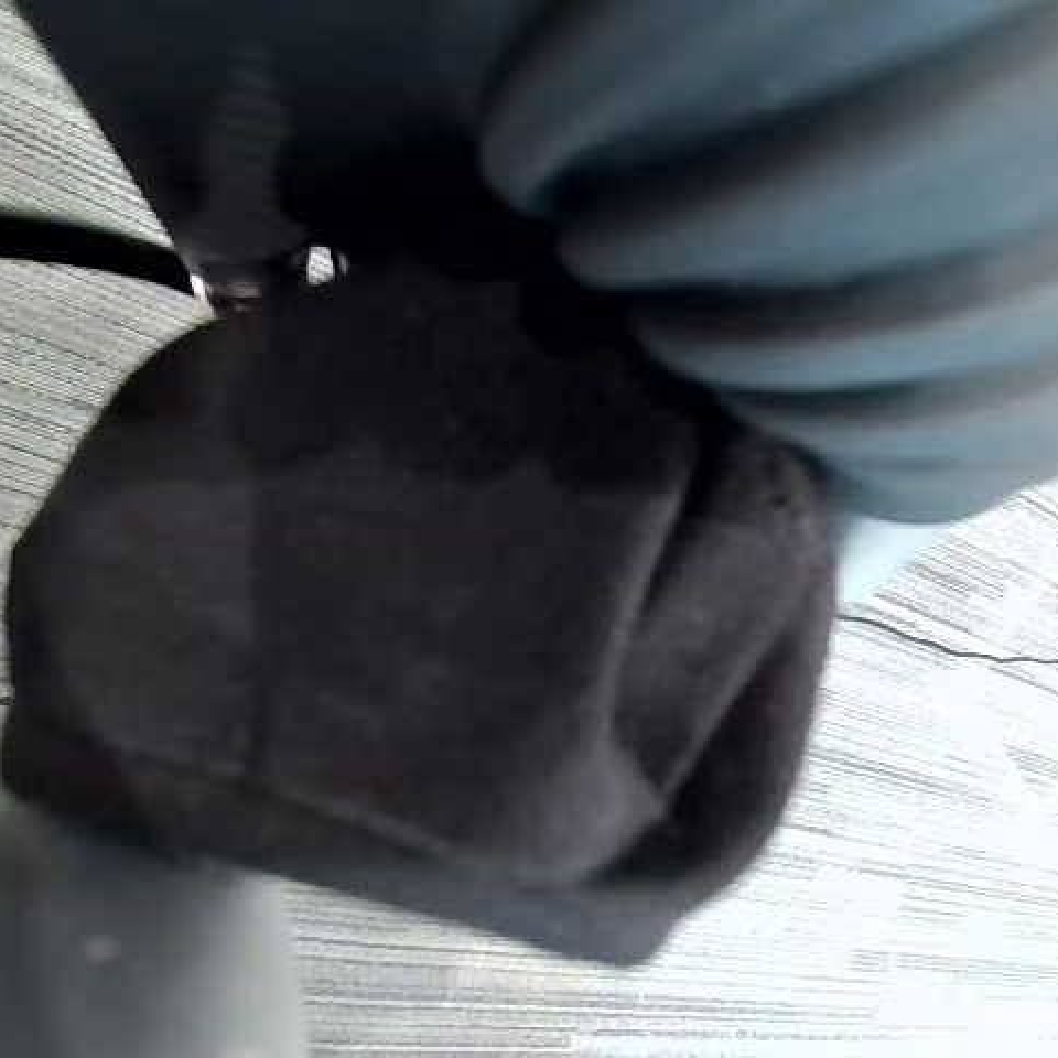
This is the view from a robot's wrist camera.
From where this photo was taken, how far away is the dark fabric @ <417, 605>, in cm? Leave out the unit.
8.1

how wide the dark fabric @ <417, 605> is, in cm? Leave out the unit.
10.1

